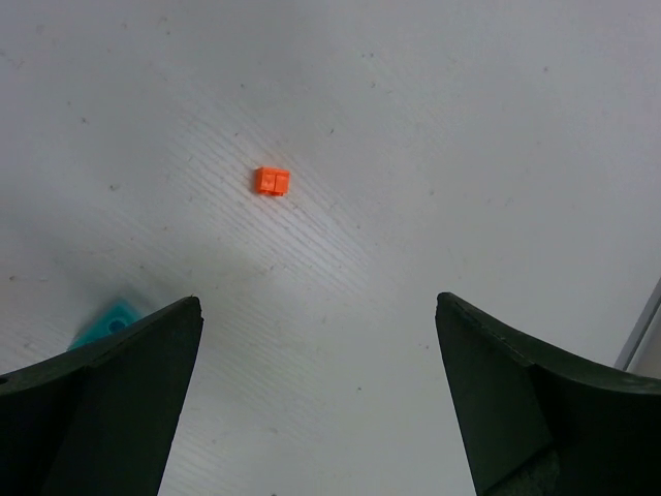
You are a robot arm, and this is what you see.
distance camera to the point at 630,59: 37.8 centimetres
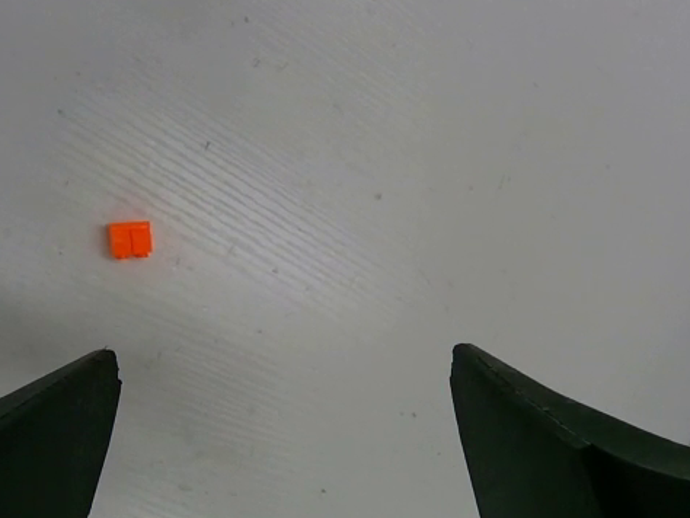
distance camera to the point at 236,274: 25.6 centimetres
